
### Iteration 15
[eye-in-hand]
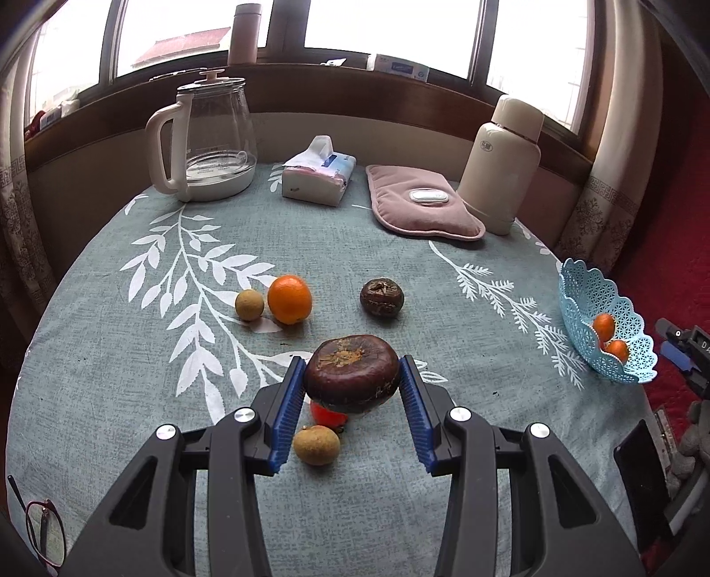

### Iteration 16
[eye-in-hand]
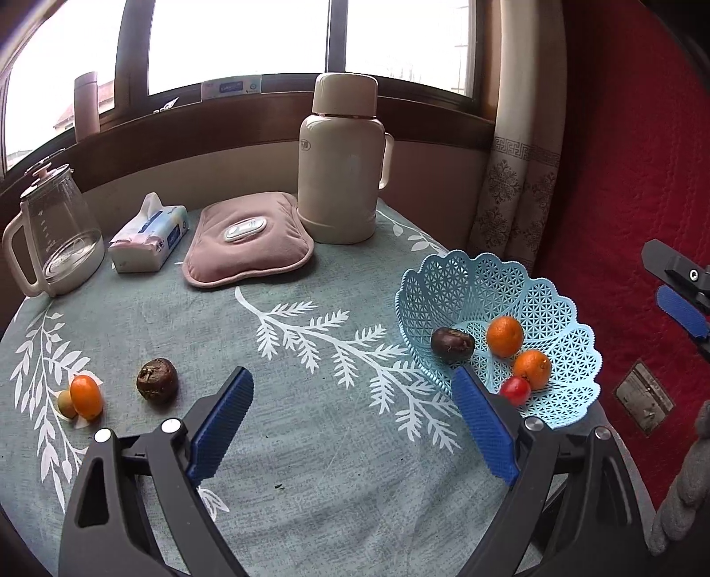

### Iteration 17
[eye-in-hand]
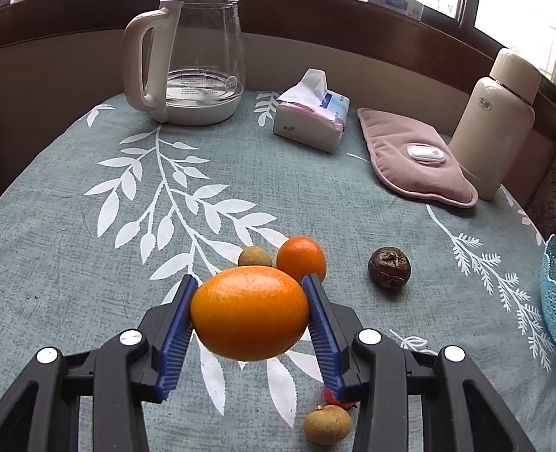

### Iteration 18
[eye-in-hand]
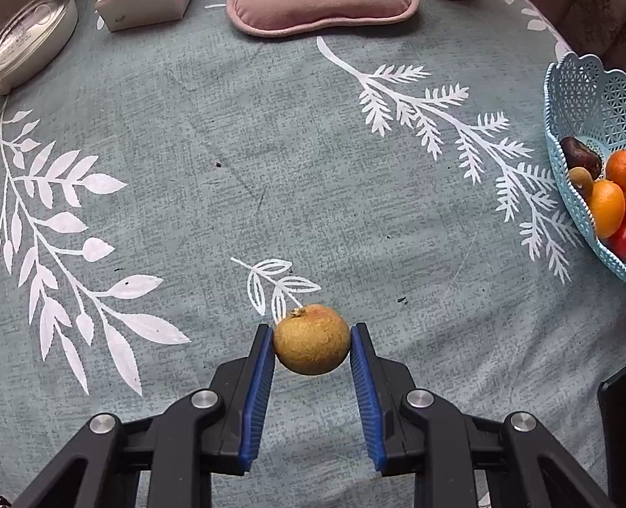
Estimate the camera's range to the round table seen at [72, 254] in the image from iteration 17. 0.190 m
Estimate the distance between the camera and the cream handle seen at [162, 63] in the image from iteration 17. 0.306 m
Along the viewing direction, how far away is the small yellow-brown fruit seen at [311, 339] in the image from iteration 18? 0.105 m
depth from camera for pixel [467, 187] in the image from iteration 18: 0.216 m
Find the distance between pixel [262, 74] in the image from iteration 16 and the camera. 0.484 m
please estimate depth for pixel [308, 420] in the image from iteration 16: 0.188 m
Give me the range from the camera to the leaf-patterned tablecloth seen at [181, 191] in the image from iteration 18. 0.218 m
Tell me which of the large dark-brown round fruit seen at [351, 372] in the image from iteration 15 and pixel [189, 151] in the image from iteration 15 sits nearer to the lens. the large dark-brown round fruit seen at [351, 372] in the image from iteration 15
